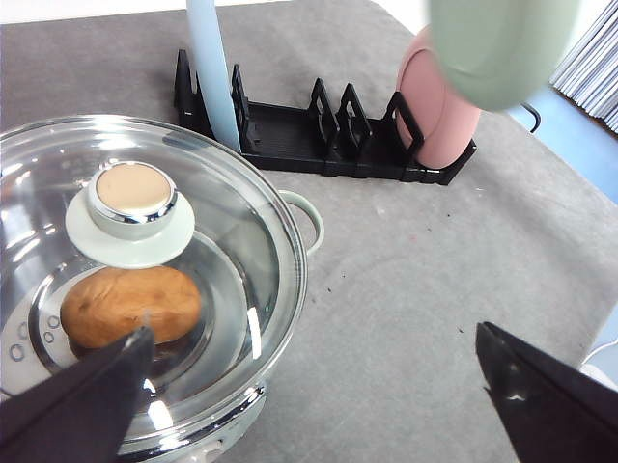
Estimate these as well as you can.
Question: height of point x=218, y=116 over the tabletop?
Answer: 0.099 metres

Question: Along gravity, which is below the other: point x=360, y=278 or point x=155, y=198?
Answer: Point x=360, y=278

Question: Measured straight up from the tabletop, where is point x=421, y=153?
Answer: 0.054 metres

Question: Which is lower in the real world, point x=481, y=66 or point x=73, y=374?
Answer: Point x=481, y=66

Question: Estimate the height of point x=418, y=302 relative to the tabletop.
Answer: 0.000 metres

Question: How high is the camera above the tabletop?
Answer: 0.393 metres

